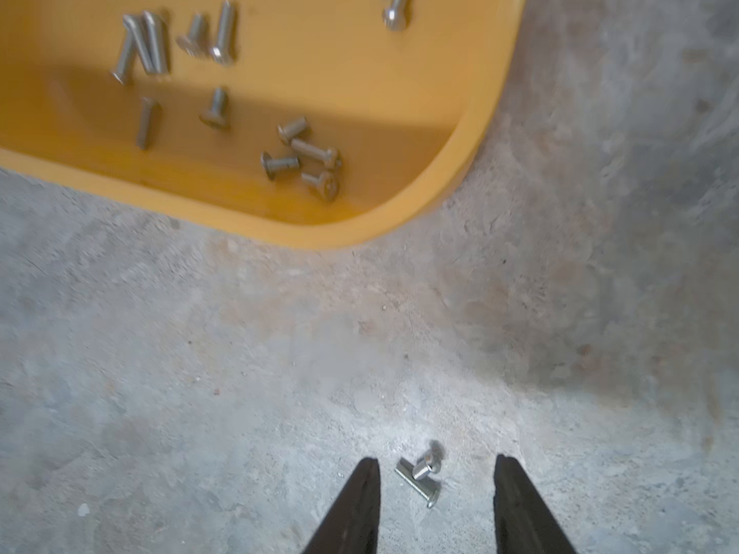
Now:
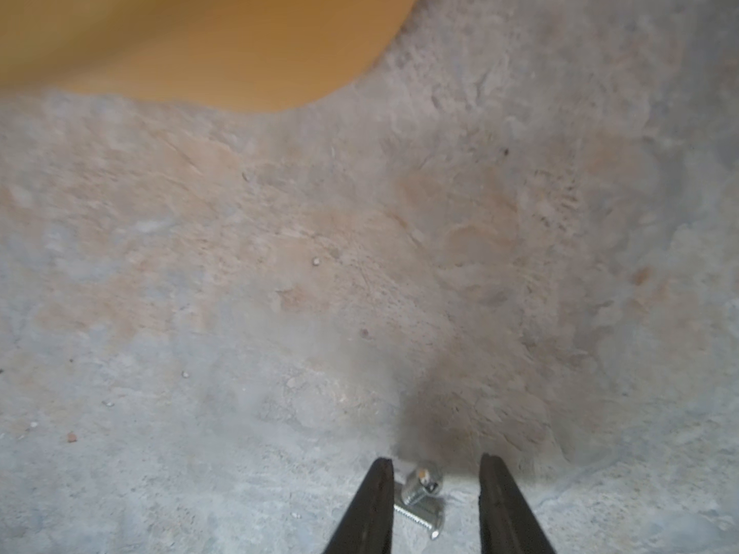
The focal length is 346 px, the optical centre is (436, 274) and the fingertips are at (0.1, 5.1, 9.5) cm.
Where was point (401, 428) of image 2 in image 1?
[419, 425]
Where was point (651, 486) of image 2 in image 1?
[589, 505]
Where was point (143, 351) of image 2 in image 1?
[273, 344]
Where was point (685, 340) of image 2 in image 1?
[614, 398]
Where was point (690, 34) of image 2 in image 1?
[617, 212]
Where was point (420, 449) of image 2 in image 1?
[429, 442]
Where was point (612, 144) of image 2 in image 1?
[568, 266]
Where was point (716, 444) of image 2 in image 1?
[636, 481]
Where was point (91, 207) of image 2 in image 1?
[266, 257]
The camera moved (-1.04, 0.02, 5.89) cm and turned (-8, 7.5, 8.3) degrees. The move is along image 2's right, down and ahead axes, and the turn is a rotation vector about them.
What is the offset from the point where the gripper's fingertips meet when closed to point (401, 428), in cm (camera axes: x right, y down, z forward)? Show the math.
In image 1: (419, 425)
Lens distortion: small, but non-square pixels can throw off triangulation
Depth by eye ≈ 10.4 cm
Right of the camera ≈ -1.0 cm
Down from the camera ≈ 4.3 cm
Offset = (right, down, depth) - fingertips = (-1.0, 4.3, 10.4) - (0.1, 5.1, 9.5) = (-1.1, -0.8, 0.9) cm
Would the fingertips close on that exact spot? maybe
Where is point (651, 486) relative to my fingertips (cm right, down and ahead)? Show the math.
In image 1: (589, 505)
Lens distortion: small
Corrected for the turn = (589, 505) rotated by (8, -7.5, -8.3) degrees = (553, 414)
Parallax in x = 553 - 651 = -98 px
Pixels from centre = 553 - 436 = 117 px
Depth = (focal length * move right - pixels from centre * move ahead) / parallax = (346 * (-1.04) - 117 * 5.89) / (-98) = (-359.84 - 689.13) / (-98) = -1048.97 / (-98) = 10.7 cm
Right of the camera ≈ 6.7 cm
Down from the camera ≈ 6.1 cm
Offset = (right, down, depth) - fingertips = (6.7, 6.1, 10.7) - (0.1, 5.1, 9.5) = (6.6, 1.0, 1.2) cm
Would the fingertips close on that exact spot? no
